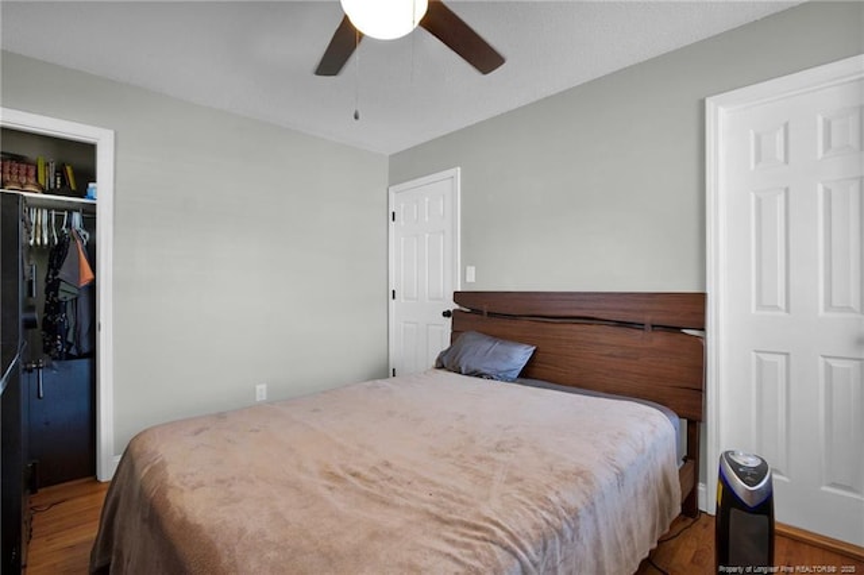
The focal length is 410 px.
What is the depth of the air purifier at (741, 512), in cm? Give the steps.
Edge pixels: (744, 452), (744, 574)
Actual size ≈ 38.6 cm
Apparent size = 574 − 452 = 122 px
Depth = focal length × actual size / apparent size = 410 × 38.6 / 122 = 129.7 cm
